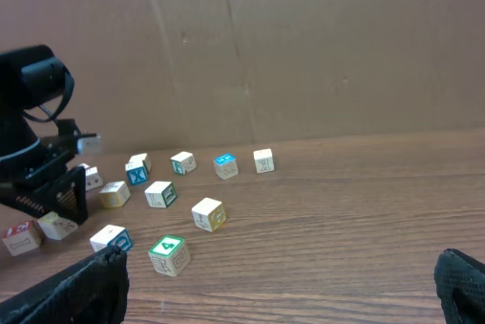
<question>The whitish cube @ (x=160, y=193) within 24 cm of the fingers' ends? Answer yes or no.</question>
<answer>No.</answer>
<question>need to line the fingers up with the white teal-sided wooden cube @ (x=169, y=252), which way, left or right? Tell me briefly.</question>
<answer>Left for the white teal-sided wooden cube @ (x=169, y=252).</answer>
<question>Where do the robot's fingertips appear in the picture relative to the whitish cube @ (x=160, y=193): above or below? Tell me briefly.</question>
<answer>In the picture, the robot's fingertips are below the whitish cube @ (x=160, y=193).</answer>
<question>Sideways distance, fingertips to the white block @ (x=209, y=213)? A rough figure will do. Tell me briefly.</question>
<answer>It's 10 cm left.</answer>
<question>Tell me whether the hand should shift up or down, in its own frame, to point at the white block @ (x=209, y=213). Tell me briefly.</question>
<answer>Move down.</answer>
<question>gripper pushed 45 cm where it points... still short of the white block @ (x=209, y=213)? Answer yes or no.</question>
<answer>No.</answer>
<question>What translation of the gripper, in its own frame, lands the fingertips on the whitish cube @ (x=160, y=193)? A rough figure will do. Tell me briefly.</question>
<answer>Go 19 cm left, 18 cm down and 32 cm forward.</answer>
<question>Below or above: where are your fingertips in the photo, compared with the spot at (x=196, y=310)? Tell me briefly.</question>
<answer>In the photo, the fingertips are above the spot at (x=196, y=310).</answer>
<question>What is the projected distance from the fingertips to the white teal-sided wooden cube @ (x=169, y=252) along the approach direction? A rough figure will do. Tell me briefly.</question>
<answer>Close to 19 cm.</answer>
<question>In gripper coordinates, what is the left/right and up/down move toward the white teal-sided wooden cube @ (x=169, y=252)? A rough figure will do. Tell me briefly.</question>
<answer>Go 13 cm left and 17 cm down.</answer>
